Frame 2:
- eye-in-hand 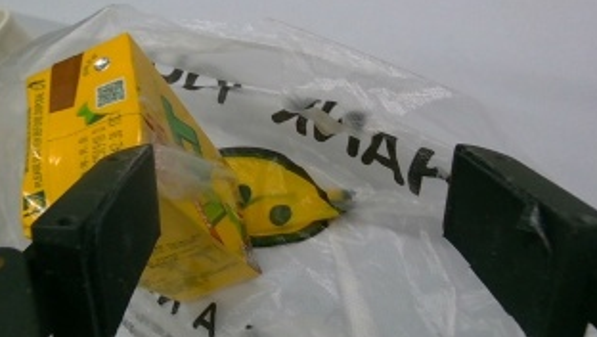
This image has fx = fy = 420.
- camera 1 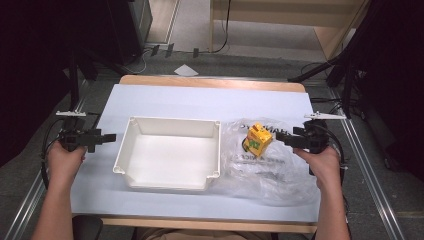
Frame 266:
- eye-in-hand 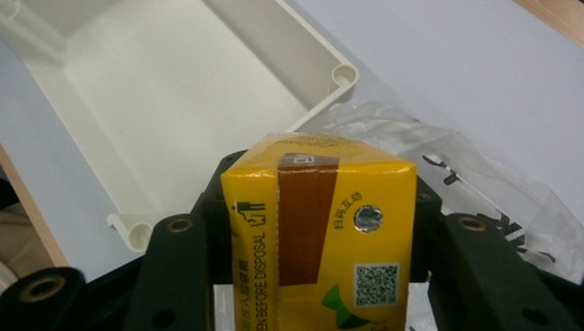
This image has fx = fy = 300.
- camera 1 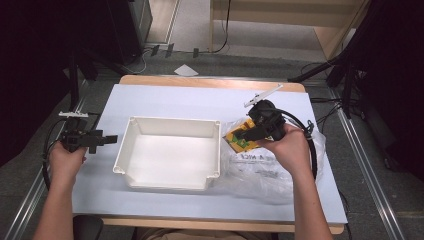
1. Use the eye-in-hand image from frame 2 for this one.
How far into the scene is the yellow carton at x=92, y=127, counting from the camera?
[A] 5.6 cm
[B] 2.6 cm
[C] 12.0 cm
[C] 12.0 cm
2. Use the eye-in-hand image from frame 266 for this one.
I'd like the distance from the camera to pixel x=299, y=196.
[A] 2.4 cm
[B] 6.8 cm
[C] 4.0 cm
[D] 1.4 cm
[B] 6.8 cm
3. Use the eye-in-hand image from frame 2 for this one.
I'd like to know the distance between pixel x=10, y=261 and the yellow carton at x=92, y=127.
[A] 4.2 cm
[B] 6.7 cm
[B] 6.7 cm
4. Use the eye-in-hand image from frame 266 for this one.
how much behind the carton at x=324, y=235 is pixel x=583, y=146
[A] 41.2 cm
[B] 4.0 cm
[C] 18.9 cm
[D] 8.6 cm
[C] 18.9 cm
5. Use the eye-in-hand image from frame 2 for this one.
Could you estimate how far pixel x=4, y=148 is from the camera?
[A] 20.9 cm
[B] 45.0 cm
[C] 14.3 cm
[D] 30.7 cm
[A] 20.9 cm
